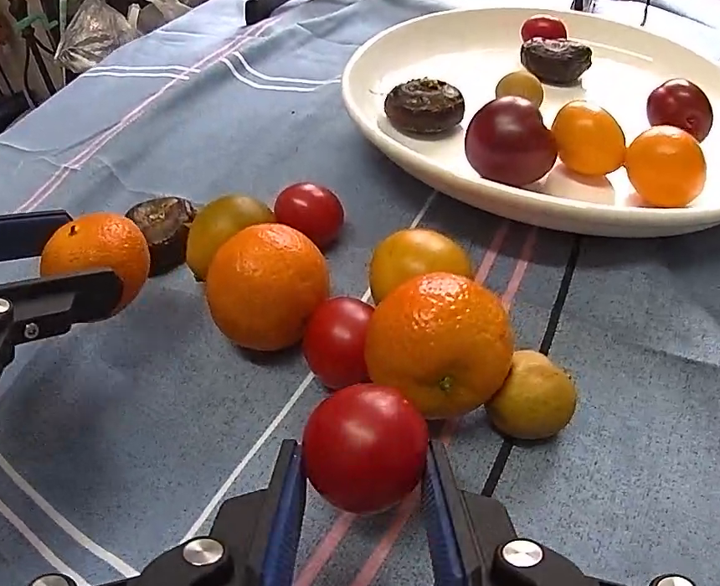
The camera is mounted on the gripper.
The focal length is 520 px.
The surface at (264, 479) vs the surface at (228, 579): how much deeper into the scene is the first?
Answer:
83 mm.
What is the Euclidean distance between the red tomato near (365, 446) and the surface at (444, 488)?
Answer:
21 mm.
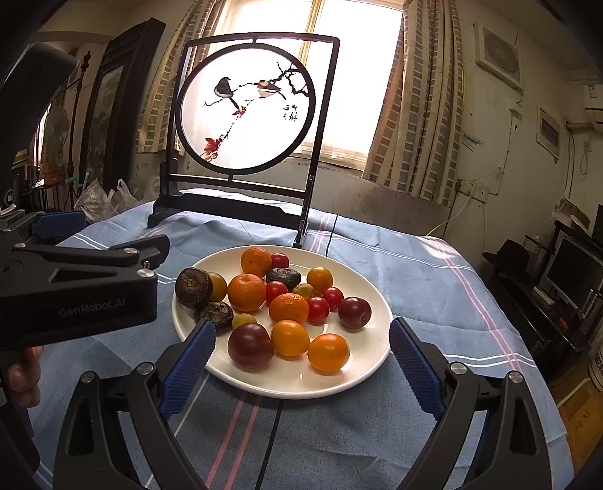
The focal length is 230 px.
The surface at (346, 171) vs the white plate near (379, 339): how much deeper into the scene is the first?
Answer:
830 mm.
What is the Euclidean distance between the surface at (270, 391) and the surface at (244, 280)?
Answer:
135 mm.
